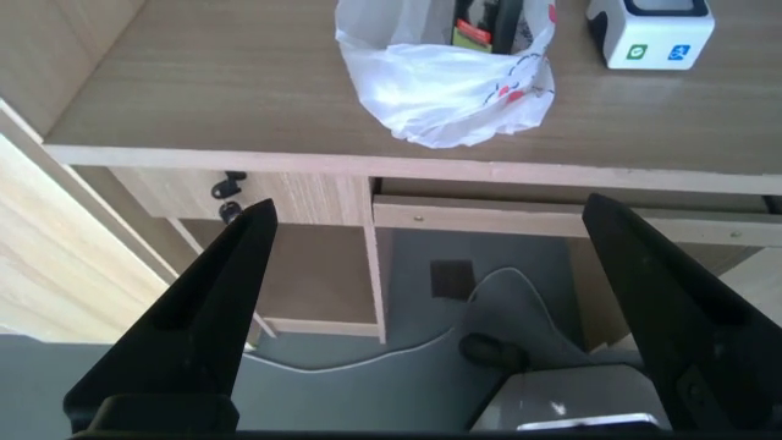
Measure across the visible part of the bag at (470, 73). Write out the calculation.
Actual size ~ 19.9 cm
Edges: (350, 73), (551, 73)
Size in pixels = 551 - 350 = 201 px
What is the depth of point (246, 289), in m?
0.106
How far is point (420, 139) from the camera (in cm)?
36.7
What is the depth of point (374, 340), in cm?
99.0
